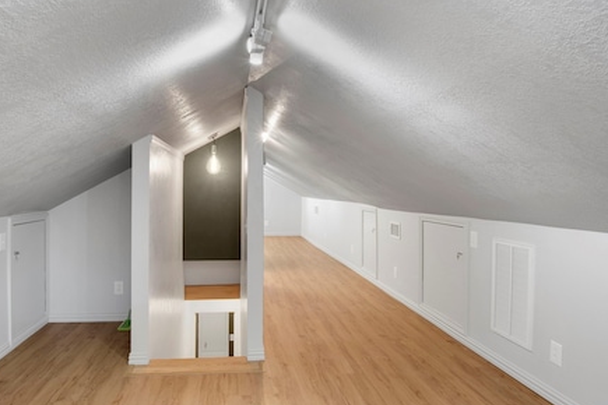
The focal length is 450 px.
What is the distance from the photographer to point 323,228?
10.7 metres

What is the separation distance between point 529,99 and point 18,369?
4.03 m

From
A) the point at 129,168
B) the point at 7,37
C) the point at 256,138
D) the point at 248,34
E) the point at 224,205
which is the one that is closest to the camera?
the point at 7,37

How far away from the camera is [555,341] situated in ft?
10.5

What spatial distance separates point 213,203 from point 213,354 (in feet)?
10.8

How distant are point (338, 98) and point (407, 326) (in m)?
2.82

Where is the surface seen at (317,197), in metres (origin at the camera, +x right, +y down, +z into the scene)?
(0.32, -0.13, 11.13)

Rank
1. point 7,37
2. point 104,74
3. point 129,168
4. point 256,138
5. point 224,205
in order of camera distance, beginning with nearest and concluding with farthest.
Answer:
point 7,37 < point 104,74 < point 256,138 < point 129,168 < point 224,205

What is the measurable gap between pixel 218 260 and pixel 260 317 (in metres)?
3.37

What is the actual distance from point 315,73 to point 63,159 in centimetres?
191

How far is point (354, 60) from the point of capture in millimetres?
2536

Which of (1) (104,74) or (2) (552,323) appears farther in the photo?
(2) (552,323)

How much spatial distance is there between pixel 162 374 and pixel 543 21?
3.45 metres

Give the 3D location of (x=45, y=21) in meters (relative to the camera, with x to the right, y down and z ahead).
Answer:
(-0.90, -0.63, 1.47)

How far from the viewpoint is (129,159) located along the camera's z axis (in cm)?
446

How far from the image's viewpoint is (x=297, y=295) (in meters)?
6.31

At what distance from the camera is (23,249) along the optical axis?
13.5 ft

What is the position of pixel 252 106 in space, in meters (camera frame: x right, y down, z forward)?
(-0.48, -0.87, 4.02)

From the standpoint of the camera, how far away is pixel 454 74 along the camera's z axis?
2.06m

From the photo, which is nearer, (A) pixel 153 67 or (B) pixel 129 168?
(A) pixel 153 67

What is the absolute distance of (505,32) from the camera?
1619 mm

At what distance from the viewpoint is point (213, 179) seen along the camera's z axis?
274 inches

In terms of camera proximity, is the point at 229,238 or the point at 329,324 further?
the point at 229,238
